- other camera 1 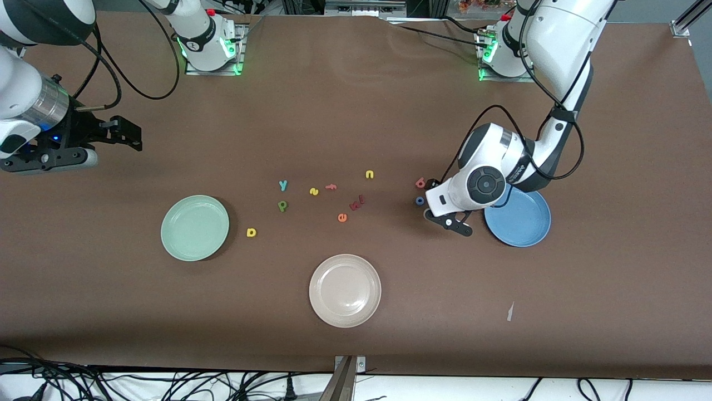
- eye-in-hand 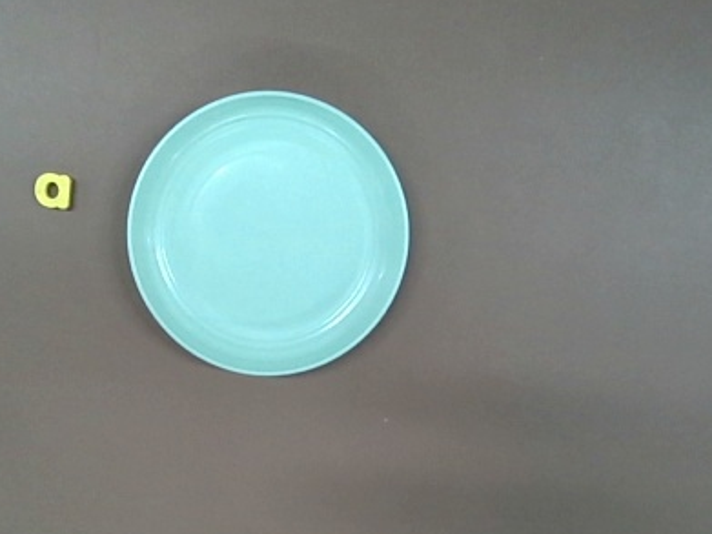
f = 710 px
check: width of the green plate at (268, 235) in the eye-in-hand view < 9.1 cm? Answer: No
